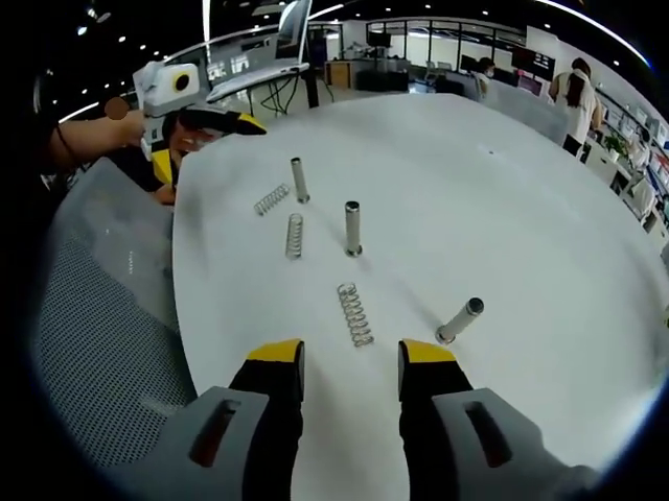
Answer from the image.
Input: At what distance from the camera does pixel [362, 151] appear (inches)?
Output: 14.1 inches.
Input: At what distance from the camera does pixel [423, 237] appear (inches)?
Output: 8.8 inches.
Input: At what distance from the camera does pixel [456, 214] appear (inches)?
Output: 9.7 inches.
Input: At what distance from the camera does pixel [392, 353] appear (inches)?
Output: 5.9 inches.
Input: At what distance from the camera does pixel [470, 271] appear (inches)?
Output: 7.6 inches.
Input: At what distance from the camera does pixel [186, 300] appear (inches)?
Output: 7.3 inches.
